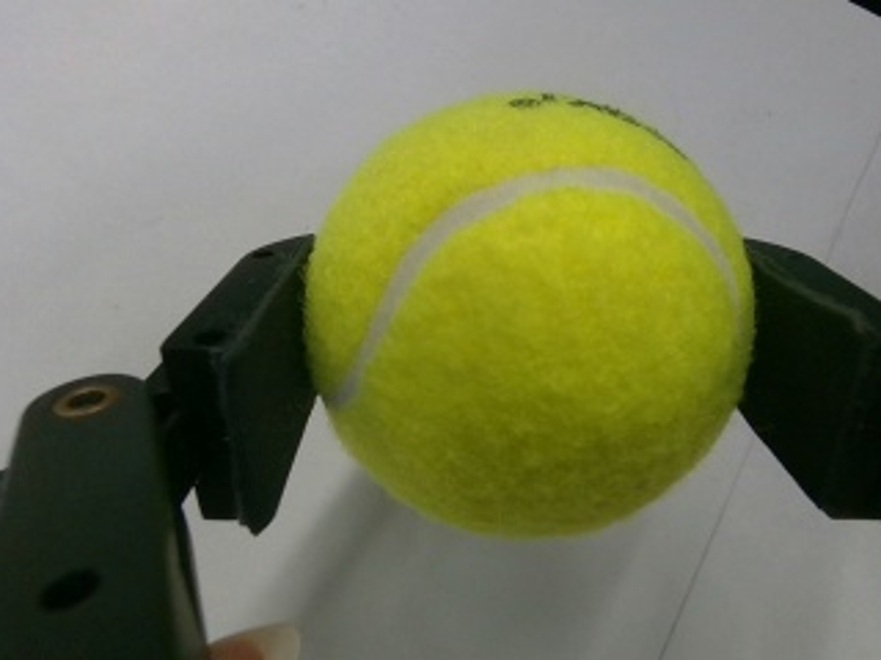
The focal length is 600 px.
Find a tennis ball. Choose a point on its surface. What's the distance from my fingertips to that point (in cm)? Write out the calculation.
Where the fingertips would meet: pixel (508, 304), depth: about 10.8 cm
Tennis ball: pixel (527, 309), depth: about 5.9 cm
Forward = object depth - fingertip depth = 5.9 - 10.8 = -4.9 cm
Right of the fingertips: about 0.0 cm
Down from the fingertips: about 0.3 cm
Distance = sqrt(forward^2 + right^2 + down^2) = sqrt((-4.9)^2 + 0.0^2 + 0.3^2) = 4.9 cm
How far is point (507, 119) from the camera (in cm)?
6.7
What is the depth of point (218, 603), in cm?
12.8
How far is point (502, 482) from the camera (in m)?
0.066
